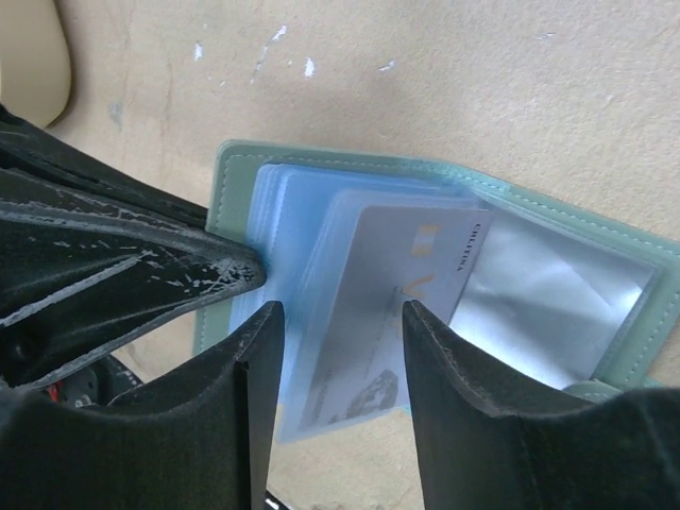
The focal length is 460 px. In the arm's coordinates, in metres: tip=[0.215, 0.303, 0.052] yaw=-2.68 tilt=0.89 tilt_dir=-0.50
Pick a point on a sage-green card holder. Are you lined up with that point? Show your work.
Sage-green card holder: pixel (581, 284)
Going straight down, the gripper lands at: (342, 309)
Error right in the image ~ 0.063 m
Error up in the image ~ 0.009 m
Image right, in the arm's axes = (cos(yaw), sin(yaw)) = (cos(-2.68), sin(-2.68)) = (-0.895, -0.445)
Image up, in the arm's axes = (-sin(yaw), cos(yaw)) = (0.445, -0.895)
Move = error right * image right + error up * image up = 0.063 * (-0.895, -0.445) + 0.009 * (0.445, -0.895) = (-0.052, -0.036) m
Goal = tip + move = (0.215, 0.303) + (-0.052, -0.036) = (0.163, 0.267) m
Length of the move = sqrt((-0.052)**2 + (-0.036)**2) = 0.063 m
Lined up (within 0.02 m)? 0.063 >= 0.02, so no
